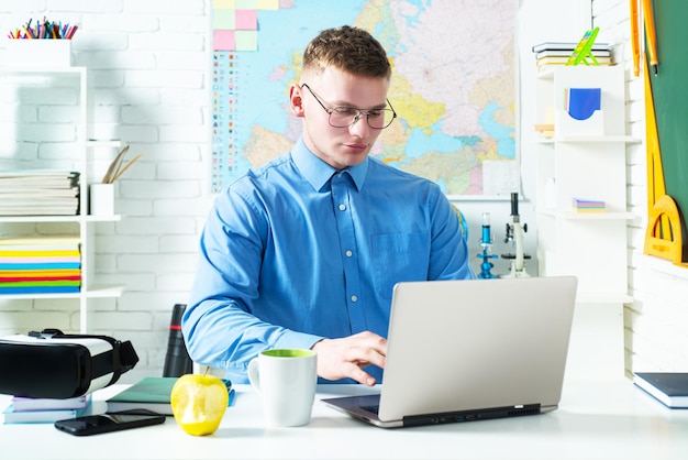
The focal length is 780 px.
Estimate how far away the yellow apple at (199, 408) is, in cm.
118.8
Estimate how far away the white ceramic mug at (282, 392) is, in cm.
122.3
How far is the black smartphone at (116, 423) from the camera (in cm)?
121.8
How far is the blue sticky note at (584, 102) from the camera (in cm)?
308.2
